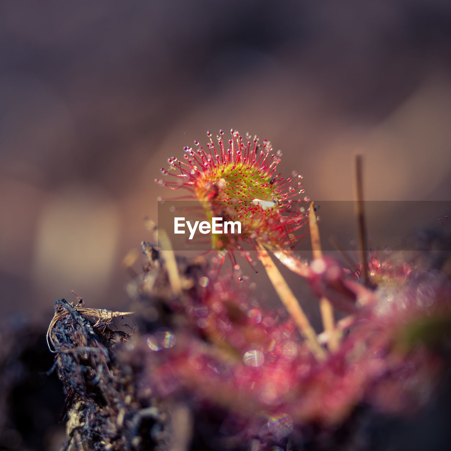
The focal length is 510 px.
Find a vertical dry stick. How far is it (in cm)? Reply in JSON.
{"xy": [323, 301], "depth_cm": 5.2}
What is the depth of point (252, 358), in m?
0.047
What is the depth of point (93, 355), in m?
0.053
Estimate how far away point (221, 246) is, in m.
0.064
